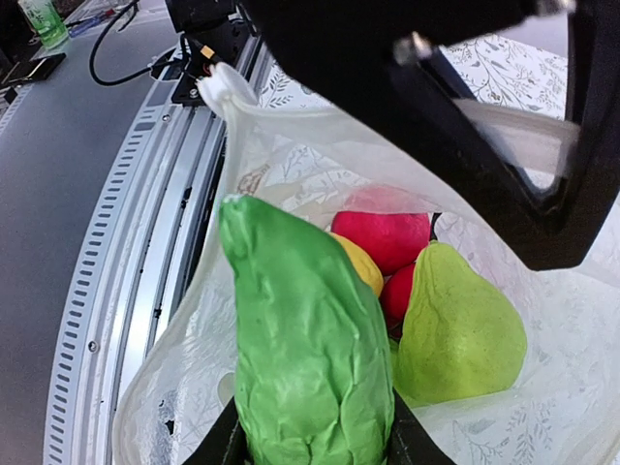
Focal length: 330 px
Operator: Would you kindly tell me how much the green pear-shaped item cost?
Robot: I can't tell from the photo.
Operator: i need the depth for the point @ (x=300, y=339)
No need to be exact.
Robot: 6 centimeters.
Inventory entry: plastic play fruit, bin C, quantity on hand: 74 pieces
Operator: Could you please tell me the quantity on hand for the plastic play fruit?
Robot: The quantity on hand is 74 pieces.
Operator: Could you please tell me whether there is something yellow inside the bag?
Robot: Yes, there is.
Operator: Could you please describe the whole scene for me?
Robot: A whitish, translucent plastic bag is held open beneath dark gripper parts, with a green object in front of its opening. Inside the bag are colorful fruit-like items, including a green pear shape and some red and yellow ones. A gray table with a metal rail along its edge is on the left, and a pale surface with a leafy pattern lies behind the bag.
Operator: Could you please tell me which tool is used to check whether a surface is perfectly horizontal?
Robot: A spirit level.
